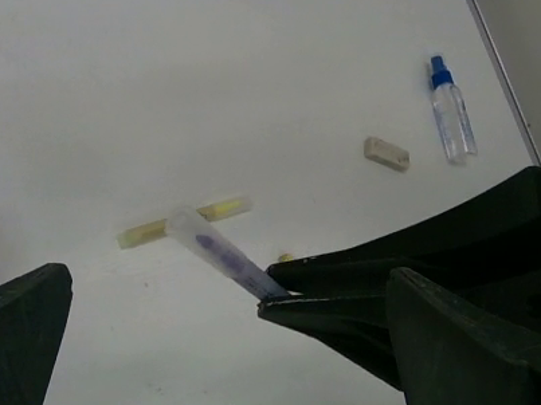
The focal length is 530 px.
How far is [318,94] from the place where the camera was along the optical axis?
20.66 inches

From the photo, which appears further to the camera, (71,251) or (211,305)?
(211,305)

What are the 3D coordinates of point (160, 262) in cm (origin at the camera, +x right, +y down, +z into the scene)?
(-8.1, 4.4, 38.1)

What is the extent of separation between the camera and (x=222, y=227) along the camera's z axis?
1.374ft

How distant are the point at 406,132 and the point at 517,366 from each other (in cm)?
52.9

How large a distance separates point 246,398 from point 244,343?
4.0cm

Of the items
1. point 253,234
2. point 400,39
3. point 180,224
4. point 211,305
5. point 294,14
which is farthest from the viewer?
point 400,39

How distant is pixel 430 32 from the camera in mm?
672

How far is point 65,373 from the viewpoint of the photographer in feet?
1.06

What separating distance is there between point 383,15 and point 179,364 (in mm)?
467

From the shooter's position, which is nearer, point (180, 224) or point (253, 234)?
point (180, 224)

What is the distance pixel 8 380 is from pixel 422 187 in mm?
518

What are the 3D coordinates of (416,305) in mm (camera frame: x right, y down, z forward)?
(34, 24, 124)

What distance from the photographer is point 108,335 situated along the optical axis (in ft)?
1.13

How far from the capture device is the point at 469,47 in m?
0.72

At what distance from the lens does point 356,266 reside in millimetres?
211

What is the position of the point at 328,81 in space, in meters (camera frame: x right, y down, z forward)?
(0.058, -0.123, 0.538)

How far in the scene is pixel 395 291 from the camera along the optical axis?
0.14 metres

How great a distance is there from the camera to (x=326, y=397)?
42.9cm

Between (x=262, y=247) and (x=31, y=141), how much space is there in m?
0.20

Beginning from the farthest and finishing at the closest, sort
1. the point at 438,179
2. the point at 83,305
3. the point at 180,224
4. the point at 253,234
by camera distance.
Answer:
the point at 438,179 > the point at 253,234 > the point at 83,305 > the point at 180,224

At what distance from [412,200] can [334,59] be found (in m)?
0.17

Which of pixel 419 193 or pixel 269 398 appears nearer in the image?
pixel 269 398
